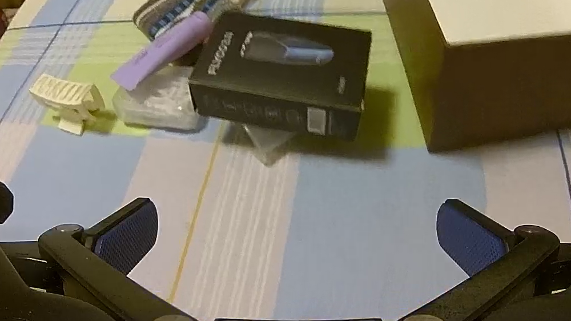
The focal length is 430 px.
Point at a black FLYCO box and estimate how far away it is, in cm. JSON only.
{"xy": [281, 76], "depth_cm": 30.5}
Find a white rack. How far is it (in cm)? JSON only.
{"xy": [67, 99], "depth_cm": 36.8}
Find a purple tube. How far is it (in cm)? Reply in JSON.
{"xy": [161, 53], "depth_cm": 38.7}
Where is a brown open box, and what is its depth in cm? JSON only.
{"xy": [527, 70], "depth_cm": 26.1}
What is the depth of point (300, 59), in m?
0.31
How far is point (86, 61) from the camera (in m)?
0.47
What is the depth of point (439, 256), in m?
0.28
